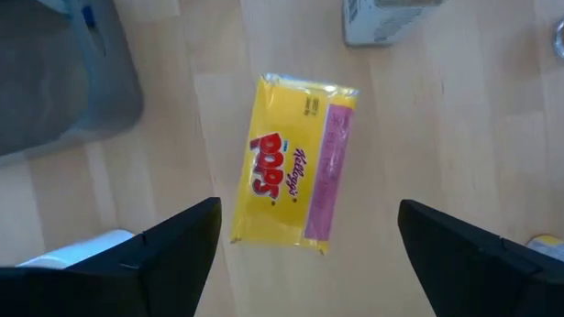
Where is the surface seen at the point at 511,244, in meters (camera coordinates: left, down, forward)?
(-0.055, 0.021, 0.070)

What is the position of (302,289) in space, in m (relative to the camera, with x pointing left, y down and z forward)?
(-0.017, 0.109, 0.246)

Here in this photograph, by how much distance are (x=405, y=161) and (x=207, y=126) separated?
0.539 feet

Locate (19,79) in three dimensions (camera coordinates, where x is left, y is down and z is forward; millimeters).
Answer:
(207, -63, 231)

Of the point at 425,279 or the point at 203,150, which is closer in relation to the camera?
the point at 425,279

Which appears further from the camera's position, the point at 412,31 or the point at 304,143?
the point at 412,31

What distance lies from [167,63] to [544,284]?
248 mm

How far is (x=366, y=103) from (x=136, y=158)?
7.52 inches

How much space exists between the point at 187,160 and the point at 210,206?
153 mm

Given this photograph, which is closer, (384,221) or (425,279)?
(425,279)

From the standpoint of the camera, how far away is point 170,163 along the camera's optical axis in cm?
23.8

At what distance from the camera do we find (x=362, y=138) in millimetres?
242

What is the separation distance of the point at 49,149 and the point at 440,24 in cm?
33.2

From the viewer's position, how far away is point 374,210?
0.805ft

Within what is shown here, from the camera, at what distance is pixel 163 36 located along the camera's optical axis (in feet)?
0.77

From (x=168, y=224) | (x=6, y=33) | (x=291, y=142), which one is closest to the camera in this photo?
(x=168, y=224)

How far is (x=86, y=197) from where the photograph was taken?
0.24 m

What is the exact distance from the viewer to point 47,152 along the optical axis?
0.770 ft

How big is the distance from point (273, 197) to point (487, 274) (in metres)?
0.07

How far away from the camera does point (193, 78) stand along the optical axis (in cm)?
23.6

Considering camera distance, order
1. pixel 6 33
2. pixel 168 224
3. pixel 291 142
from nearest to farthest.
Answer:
pixel 168 224 < pixel 291 142 < pixel 6 33

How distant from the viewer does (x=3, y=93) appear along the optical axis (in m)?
0.23

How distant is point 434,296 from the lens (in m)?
0.09
